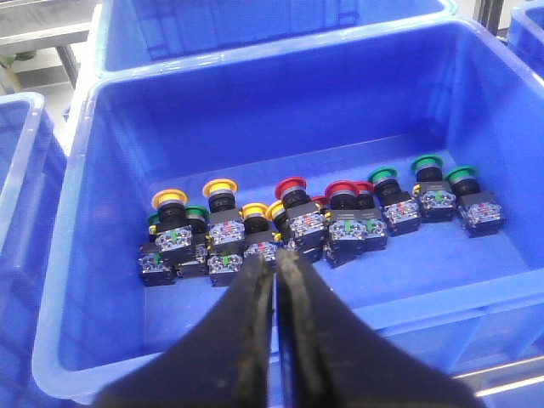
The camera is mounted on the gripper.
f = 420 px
Prompt: I want to know how far the point at 377,314 is from the point at 398,356. Answer in millimeters. No need to be exact. Tell me briefly.
Response: Roughly 195 mm.

Prompt: How far is the point at 83,295 from where the picture was taken (millimeters)? No need to be exact. Tell me briefly.
Response: It's 308 mm away.

Prompt: the point at 416,342 further than 700 mm from cam
Return a boolean.
Response: False

Prompt: Looking at this photo, is the point at 210,382 farther from the camera than the point at 212,303? Return a boolean.
Response: False

Prompt: What's the distance from my viewpoint to the point at 398,356 (millimeters)? No need to be exact. Tell me briefly.
Response: I'd estimate 68 mm.

